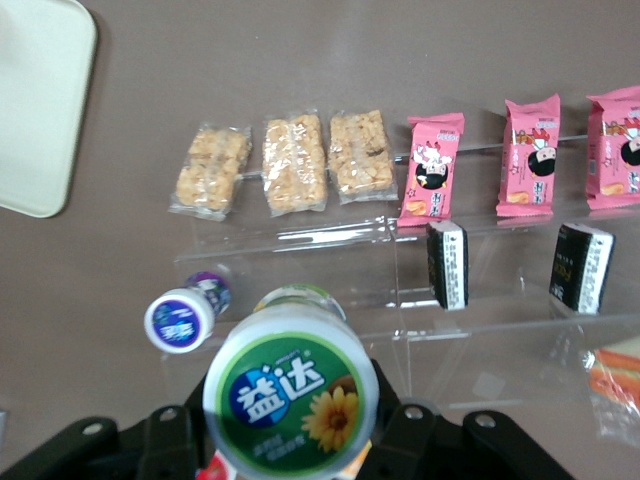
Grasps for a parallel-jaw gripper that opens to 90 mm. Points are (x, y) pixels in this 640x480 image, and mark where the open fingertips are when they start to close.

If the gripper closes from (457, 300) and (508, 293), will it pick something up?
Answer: No

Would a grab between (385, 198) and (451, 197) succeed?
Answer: No

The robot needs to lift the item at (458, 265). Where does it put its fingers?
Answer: [[418, 264], [470, 259]]

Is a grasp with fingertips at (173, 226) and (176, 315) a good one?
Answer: No

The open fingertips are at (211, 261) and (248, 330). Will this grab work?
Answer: No

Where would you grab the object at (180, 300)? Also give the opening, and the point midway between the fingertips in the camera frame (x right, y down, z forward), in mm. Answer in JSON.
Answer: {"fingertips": [[160, 283], [217, 342]], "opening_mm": 77, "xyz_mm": [-127, 68, 361]}

